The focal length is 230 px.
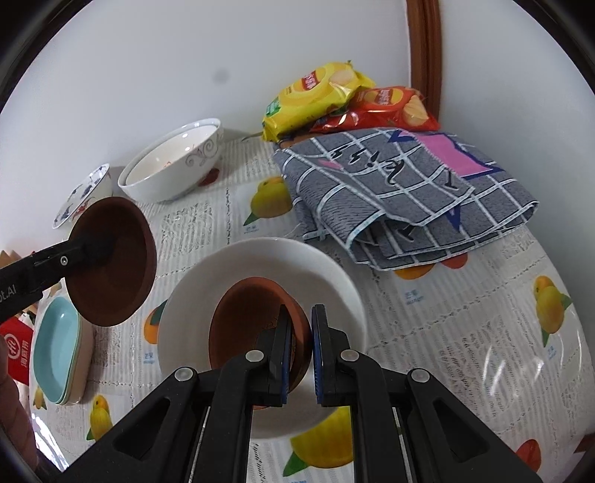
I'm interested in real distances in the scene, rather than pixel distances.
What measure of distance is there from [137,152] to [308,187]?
431 millimetres

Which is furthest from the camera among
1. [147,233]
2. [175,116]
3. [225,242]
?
[175,116]

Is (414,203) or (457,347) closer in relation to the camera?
(457,347)

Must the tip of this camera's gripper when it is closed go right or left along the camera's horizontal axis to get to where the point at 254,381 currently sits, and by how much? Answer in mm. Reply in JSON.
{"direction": "left", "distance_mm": 17}

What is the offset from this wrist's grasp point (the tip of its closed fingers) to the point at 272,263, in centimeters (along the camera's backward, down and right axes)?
(-2.1, -3.0, -2.1)

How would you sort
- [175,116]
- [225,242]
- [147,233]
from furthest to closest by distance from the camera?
[175,116], [225,242], [147,233]

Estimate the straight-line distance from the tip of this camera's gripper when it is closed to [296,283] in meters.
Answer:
0.026

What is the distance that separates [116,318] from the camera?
0.092 meters

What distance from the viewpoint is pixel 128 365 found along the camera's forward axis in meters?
0.159

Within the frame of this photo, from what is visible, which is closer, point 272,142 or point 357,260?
point 357,260

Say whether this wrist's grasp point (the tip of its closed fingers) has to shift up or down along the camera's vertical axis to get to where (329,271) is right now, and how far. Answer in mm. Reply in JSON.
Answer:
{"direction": "up", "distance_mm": 26}

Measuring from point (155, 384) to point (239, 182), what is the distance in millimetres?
265

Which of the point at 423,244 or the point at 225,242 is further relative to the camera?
the point at 225,242

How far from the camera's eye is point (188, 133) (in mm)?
348

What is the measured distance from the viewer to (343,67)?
0.823 feet

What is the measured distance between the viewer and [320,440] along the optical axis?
0.115 metres

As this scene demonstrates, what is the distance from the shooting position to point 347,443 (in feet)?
0.364

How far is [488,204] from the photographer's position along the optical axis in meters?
0.173

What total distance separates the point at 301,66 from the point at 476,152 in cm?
34.2

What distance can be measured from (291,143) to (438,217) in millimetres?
239

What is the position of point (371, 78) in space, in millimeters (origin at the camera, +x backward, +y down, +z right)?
(-370, -374, 149)

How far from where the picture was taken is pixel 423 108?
25.0 centimetres

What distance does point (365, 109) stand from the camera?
0.281 m

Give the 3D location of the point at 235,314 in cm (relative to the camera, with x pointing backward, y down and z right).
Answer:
(-12.9, 3.6, -4.0)

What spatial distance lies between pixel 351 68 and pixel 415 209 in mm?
239

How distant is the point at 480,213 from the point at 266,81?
0.411 meters

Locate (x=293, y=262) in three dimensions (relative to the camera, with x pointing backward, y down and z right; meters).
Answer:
(-0.144, 0.005, -0.005)
